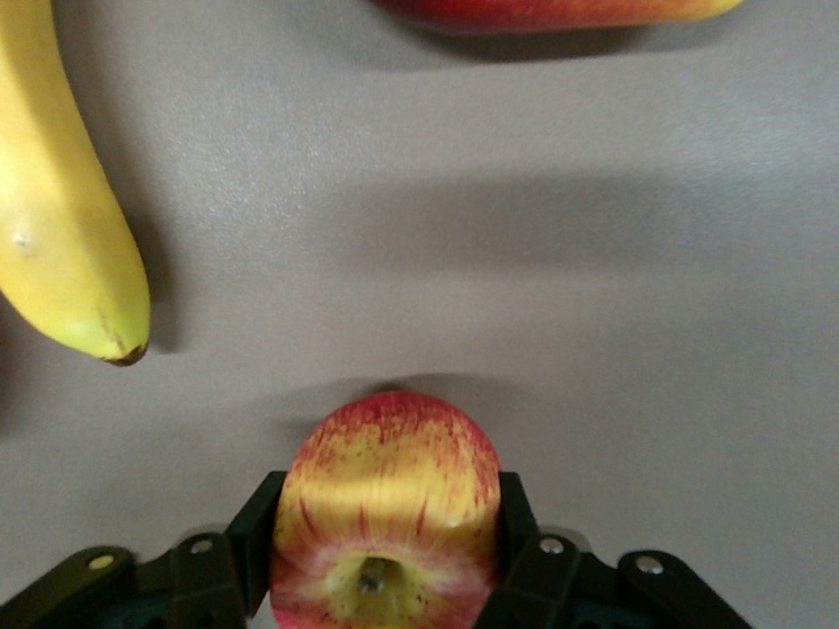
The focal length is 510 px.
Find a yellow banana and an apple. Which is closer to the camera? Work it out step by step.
Yellow banana: pixel (71, 262), depth ≈ 14.2 cm
Apple: pixel (386, 531), depth ≈ 12.0 cm
Compare the depths: 12.0 < 14.2
Closer to the camera: apple
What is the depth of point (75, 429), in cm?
18.9
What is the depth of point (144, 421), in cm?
18.8
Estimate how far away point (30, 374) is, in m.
0.184
